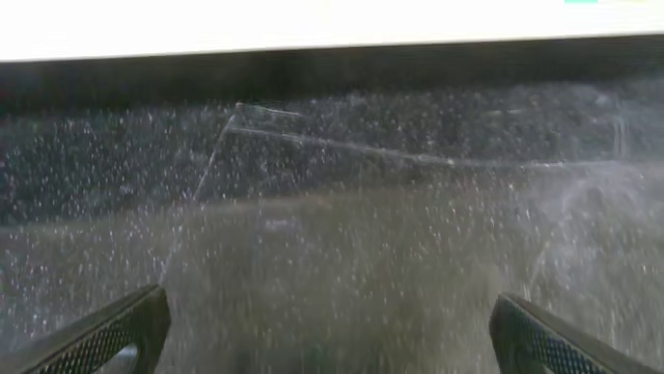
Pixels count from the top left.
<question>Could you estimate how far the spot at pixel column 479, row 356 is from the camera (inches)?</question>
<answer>6.6</answer>
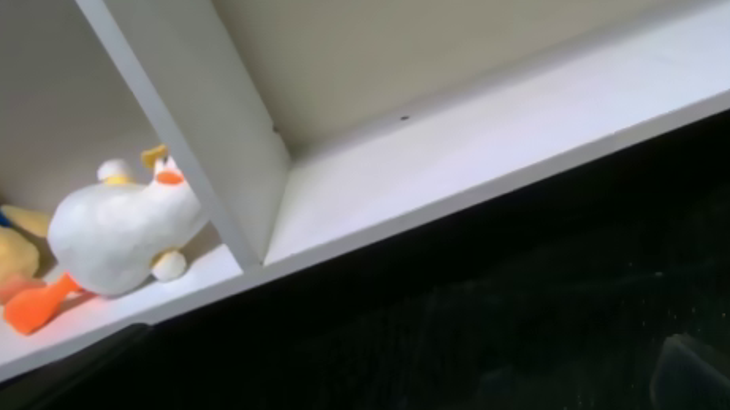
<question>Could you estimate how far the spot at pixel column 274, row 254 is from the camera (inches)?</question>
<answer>13.2</answer>
